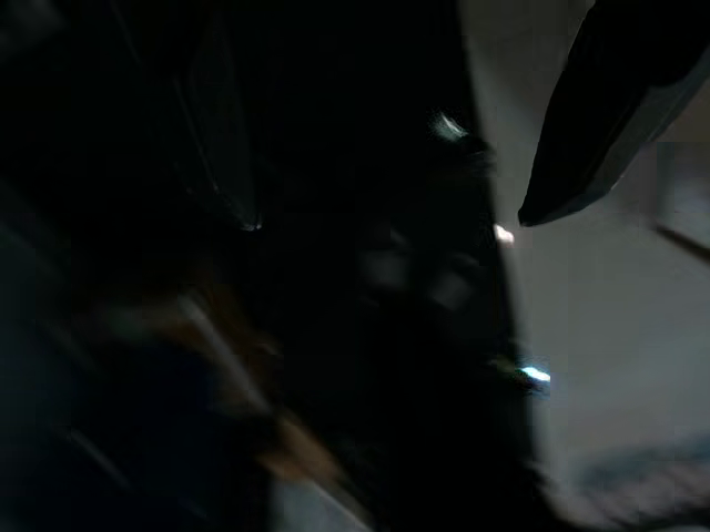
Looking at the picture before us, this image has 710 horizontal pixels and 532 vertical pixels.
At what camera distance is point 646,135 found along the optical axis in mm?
75

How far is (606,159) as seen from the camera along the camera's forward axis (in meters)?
0.080

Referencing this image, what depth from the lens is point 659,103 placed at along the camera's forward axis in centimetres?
6.9

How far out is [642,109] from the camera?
70 millimetres

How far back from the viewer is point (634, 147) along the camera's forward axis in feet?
0.254

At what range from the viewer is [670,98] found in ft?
0.223

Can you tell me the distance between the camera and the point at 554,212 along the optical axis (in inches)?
4.58
